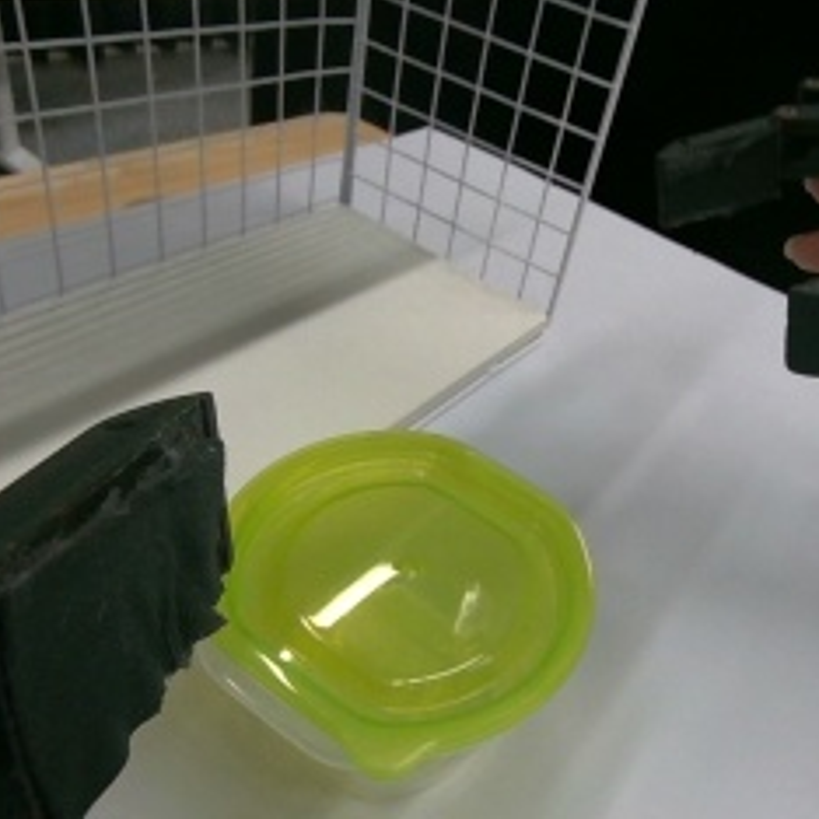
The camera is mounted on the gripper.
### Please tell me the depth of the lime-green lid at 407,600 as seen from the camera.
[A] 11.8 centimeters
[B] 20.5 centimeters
[B]

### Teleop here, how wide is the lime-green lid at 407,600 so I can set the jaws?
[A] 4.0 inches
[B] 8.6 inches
[A]

